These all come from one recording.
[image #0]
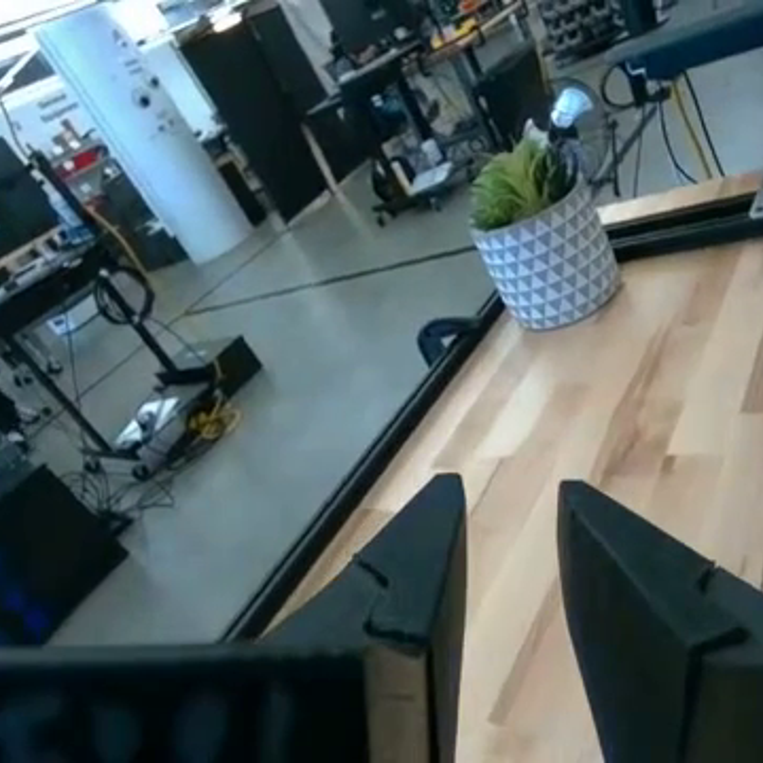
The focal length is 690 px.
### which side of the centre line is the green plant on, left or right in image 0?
right

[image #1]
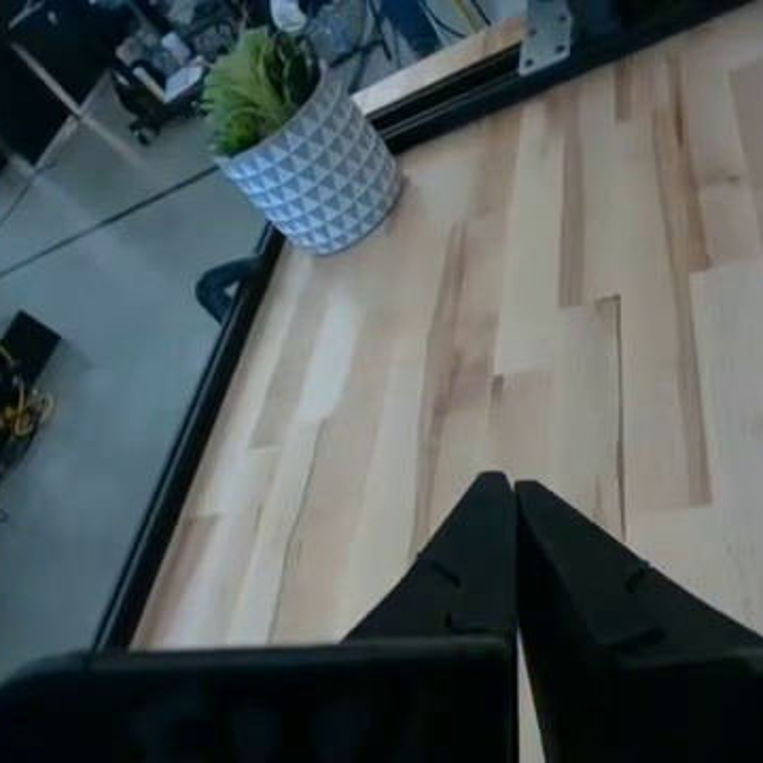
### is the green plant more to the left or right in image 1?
left

